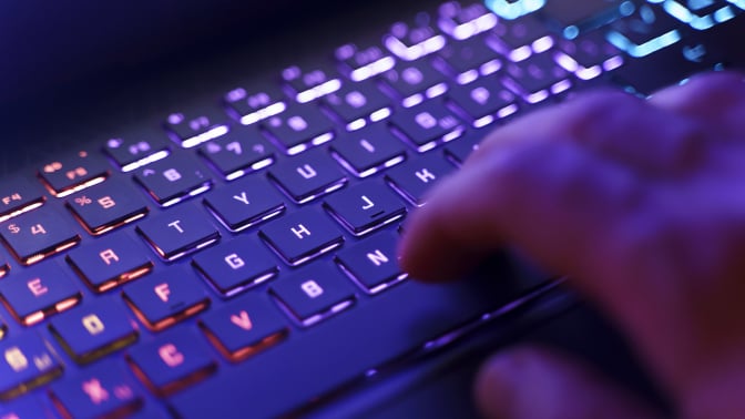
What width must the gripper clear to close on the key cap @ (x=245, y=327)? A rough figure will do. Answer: 2 cm
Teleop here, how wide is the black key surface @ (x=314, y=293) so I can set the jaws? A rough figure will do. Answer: 2 cm
